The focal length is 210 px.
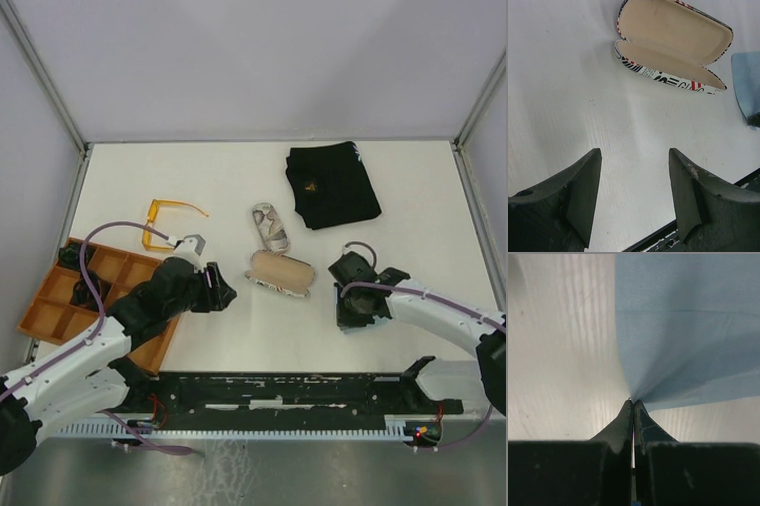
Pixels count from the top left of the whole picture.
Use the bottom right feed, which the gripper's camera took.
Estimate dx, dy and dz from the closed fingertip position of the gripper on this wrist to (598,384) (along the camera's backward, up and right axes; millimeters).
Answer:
(-9, 14, -27)

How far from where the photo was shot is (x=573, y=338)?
0.455 ft

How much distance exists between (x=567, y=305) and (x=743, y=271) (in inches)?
3.96

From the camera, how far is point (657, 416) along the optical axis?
0.171 m

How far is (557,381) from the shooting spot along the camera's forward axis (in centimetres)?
16.2

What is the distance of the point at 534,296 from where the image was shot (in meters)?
0.126

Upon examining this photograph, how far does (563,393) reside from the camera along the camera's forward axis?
16.9 centimetres

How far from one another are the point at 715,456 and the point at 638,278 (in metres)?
0.106

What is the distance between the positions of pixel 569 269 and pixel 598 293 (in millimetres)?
19

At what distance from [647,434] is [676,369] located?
6.8cm

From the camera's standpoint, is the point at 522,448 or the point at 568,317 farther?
the point at 568,317

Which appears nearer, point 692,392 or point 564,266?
point 564,266

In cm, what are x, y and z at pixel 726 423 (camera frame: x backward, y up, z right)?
(-16.5, -3.5, 7.6)

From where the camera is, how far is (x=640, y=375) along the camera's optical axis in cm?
14.8

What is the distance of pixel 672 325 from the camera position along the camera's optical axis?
0.410 ft

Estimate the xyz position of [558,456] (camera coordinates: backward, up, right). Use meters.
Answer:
(-0.033, -0.012, -0.012)

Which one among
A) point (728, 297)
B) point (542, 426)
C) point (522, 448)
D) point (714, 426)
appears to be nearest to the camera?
point (522, 448)

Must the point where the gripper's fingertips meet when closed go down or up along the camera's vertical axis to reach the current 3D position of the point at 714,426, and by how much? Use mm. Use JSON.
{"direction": "down", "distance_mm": 22}

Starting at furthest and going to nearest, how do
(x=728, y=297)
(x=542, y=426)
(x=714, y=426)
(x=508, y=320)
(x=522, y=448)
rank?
(x=542, y=426) → (x=714, y=426) → (x=508, y=320) → (x=728, y=297) → (x=522, y=448)

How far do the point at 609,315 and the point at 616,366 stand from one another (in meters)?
0.037

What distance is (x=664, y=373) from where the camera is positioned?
0.473 ft

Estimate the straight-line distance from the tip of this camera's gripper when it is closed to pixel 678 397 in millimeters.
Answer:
34

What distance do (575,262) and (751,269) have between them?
93 millimetres

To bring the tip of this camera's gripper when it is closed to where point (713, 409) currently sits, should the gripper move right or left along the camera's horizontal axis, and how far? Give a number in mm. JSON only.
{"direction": "right", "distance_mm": 62}

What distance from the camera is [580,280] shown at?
117 millimetres

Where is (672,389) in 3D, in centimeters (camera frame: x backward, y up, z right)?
(-14.9, -0.7, 2.8)

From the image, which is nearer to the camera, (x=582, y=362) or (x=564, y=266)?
(x=564, y=266)
